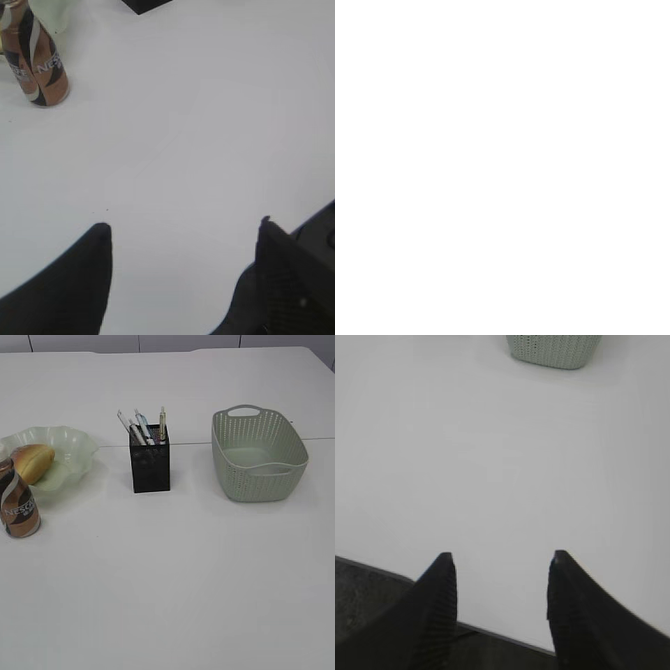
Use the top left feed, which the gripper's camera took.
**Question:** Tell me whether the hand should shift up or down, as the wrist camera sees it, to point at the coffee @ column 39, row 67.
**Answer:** up

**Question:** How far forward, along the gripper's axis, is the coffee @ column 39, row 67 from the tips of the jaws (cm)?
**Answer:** 30.6 centimetres

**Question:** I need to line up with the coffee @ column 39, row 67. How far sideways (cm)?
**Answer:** 16.3 centimetres to the left

